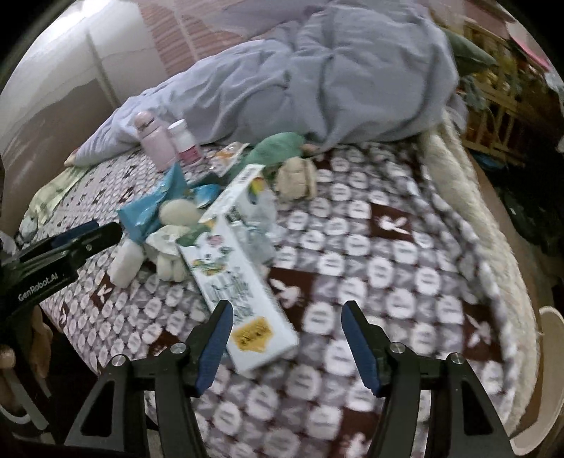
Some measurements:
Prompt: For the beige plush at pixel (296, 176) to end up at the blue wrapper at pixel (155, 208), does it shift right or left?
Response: left

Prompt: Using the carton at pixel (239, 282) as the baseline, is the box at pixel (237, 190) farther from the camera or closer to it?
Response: farther

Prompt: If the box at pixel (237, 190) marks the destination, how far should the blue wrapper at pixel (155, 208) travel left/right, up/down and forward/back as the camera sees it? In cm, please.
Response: 11.9 to the right / 1.2 up / 1.4 back

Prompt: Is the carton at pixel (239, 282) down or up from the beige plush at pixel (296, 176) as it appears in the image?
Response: down

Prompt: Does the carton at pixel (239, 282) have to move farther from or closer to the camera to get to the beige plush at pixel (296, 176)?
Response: farther

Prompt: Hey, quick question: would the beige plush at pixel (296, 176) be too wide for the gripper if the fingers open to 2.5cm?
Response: Yes

